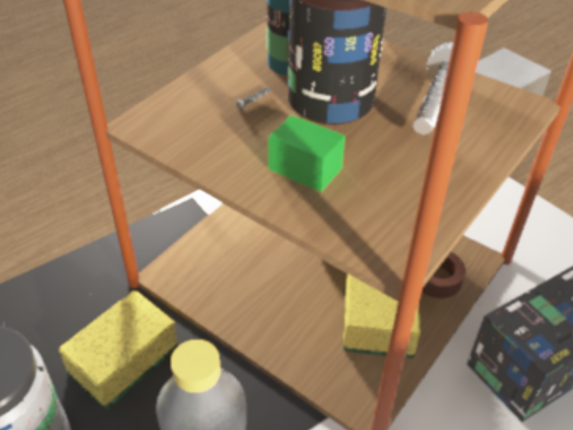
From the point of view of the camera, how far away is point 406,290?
0.41 meters

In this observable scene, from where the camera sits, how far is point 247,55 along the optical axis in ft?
2.06

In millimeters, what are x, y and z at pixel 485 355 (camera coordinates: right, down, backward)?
(173, 122, -597)

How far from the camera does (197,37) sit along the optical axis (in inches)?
109.16

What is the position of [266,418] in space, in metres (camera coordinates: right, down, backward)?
(-0.018, 0.177, -0.586)

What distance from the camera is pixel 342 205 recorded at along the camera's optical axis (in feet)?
1.59

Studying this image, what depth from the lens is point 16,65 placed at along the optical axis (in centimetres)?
260.7

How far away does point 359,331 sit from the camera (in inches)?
23.66

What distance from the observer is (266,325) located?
64.5 centimetres

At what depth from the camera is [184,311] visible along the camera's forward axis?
655mm

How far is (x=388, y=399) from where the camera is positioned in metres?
0.50
